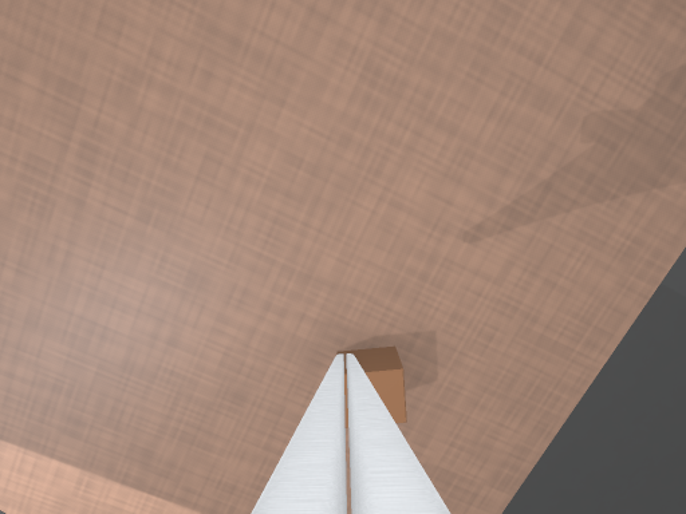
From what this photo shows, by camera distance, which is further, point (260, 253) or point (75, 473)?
point (75, 473)

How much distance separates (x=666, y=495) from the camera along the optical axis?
1156 mm

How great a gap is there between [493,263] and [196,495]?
0.795 ft

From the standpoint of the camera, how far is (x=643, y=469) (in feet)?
3.72

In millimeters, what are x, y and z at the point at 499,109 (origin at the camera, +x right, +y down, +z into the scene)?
(82, -77, 174)

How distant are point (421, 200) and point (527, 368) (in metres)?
0.12

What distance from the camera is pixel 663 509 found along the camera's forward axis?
1168 mm

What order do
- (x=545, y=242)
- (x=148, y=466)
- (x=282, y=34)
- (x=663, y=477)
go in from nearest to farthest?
(x=282, y=34)
(x=545, y=242)
(x=148, y=466)
(x=663, y=477)

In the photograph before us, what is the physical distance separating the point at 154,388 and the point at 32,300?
85mm

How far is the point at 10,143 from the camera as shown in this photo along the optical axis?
0.17 m

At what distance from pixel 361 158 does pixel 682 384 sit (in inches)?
58.12

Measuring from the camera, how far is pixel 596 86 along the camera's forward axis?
172mm

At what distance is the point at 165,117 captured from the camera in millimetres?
173

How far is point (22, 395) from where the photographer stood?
0.670 feet

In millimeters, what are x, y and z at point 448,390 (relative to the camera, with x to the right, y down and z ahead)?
(65, 83, 207)

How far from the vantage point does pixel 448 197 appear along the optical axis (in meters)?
0.18

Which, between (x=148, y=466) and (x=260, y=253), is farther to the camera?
(x=148, y=466)
